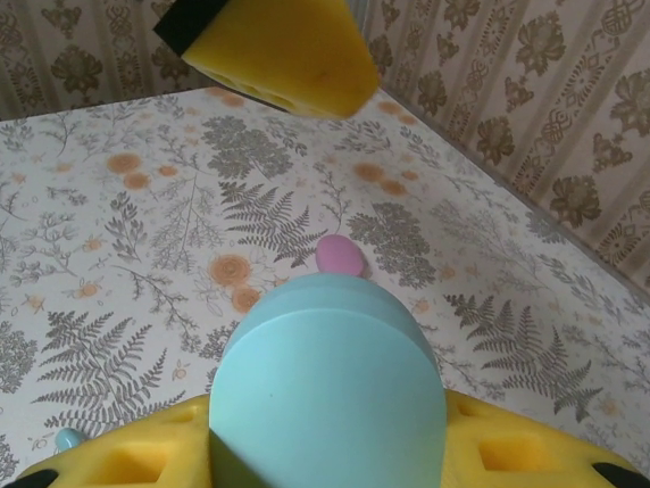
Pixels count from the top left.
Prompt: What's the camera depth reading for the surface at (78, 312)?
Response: 0.386 meters

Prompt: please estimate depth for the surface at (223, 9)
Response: 0.113 meters

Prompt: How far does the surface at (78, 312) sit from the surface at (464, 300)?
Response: 0.365 meters

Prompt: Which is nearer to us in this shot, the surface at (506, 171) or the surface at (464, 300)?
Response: the surface at (464, 300)

